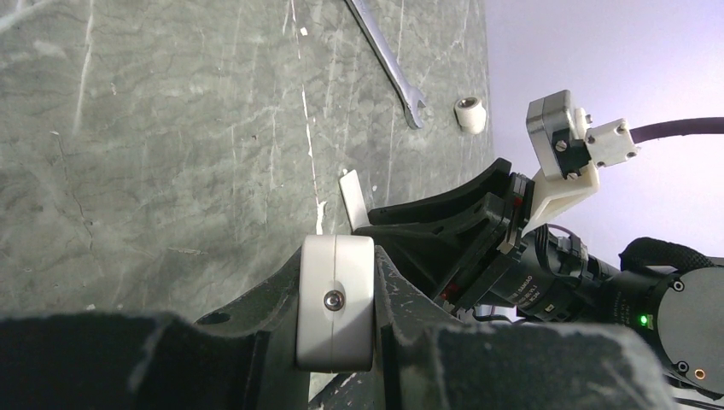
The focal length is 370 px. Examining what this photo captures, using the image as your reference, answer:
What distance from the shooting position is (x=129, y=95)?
0.518 feet

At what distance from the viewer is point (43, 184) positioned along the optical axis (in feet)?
0.434

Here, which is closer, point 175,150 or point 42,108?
point 42,108

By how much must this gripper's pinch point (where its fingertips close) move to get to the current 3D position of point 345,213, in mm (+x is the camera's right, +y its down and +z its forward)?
(-7, -12, 148)

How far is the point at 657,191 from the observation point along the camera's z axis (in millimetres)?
650

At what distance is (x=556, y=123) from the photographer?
197 mm

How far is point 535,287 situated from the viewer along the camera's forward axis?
0.238 m

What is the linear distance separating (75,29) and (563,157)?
0.230 meters

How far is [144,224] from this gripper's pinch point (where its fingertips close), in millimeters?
92

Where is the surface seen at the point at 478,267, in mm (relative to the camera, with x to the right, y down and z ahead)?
(77, 39, 241)

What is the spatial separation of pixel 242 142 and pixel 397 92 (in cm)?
21.6

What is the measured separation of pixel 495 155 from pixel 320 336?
2.520 feet

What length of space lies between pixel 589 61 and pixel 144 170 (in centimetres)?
76.7

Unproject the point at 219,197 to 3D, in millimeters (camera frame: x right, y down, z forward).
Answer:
(-75, -5, 197)

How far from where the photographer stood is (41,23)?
133 mm

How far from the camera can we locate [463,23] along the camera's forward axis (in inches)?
23.31

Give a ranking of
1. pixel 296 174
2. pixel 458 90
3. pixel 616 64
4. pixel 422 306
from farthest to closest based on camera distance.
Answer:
pixel 616 64, pixel 458 90, pixel 296 174, pixel 422 306

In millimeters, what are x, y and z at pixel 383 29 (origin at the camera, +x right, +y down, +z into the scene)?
(22, -174, 358)

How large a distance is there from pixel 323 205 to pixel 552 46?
2.158 ft

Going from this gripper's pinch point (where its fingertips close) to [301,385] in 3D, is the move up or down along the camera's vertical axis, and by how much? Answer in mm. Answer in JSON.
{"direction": "down", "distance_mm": 33}

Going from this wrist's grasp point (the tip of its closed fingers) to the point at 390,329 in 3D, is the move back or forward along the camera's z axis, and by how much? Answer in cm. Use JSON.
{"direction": "back", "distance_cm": 8.2}

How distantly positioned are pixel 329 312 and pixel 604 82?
768 millimetres

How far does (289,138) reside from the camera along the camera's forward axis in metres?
0.243

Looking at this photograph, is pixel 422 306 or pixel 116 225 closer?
pixel 422 306

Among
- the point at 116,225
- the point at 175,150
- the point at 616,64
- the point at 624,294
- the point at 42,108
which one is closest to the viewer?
the point at 42,108

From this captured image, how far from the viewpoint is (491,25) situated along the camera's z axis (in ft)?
2.459

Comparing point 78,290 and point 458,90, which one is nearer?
point 78,290
